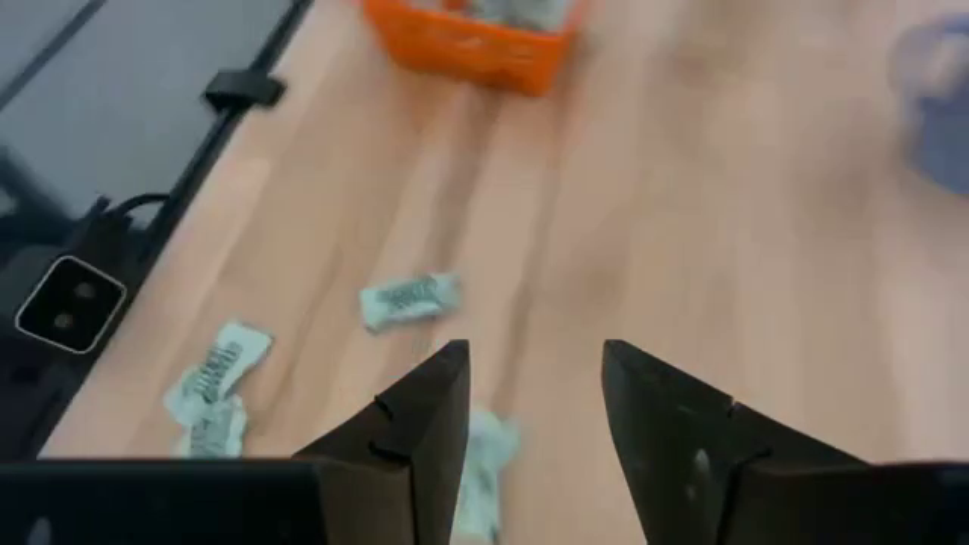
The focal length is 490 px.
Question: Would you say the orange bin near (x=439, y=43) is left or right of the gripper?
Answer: Left

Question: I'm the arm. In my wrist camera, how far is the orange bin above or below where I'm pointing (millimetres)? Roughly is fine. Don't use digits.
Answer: Eighty-seven millimetres up

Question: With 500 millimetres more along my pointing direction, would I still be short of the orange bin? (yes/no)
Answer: No

